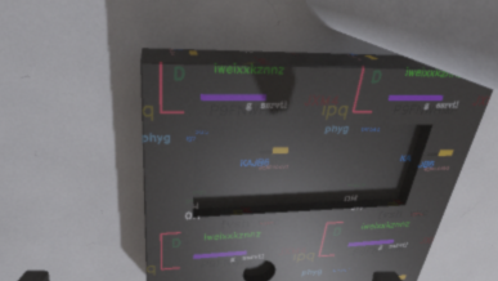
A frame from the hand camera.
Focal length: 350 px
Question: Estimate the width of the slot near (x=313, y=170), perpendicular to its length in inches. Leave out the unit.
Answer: 1.2

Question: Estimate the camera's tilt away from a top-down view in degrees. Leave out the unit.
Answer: 31

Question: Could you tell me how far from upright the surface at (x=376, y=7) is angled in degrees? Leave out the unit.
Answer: 0

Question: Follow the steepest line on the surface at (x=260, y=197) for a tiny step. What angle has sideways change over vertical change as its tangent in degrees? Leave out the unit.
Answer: 90

